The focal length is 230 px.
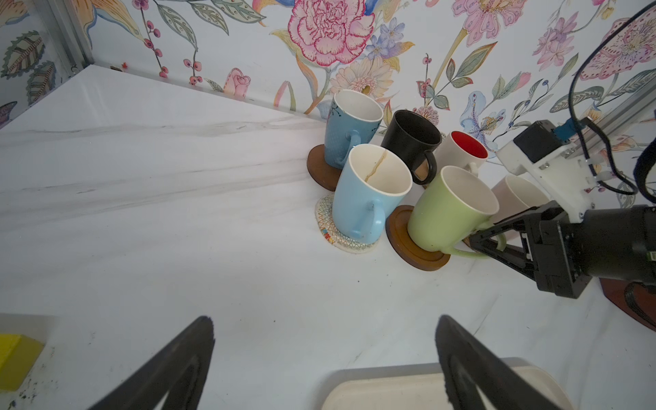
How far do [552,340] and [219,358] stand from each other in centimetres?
44.8

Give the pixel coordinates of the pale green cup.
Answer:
(449, 213)

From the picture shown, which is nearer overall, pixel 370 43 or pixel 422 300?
pixel 422 300

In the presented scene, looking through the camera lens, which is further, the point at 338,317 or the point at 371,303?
the point at 371,303

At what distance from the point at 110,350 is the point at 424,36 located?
24.74 inches

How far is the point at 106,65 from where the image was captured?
0.444m

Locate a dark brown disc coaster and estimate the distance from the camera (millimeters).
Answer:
(413, 249), 346 millimeters

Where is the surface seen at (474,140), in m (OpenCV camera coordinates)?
(0.307, -0.114, 0.473)

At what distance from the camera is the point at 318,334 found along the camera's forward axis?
0.809ft

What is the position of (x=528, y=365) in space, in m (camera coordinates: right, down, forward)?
(0.264, 0.201, 0.298)

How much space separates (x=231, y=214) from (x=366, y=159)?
19.0cm

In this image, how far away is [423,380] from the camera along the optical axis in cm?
24.4

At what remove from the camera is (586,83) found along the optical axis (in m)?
0.542

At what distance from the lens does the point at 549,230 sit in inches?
8.00

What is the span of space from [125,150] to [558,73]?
859 mm

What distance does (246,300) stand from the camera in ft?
0.806

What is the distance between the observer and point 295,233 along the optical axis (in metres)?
0.314

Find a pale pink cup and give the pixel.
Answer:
(515, 195)

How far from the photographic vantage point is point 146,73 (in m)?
0.461

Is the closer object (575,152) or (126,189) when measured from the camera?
(575,152)
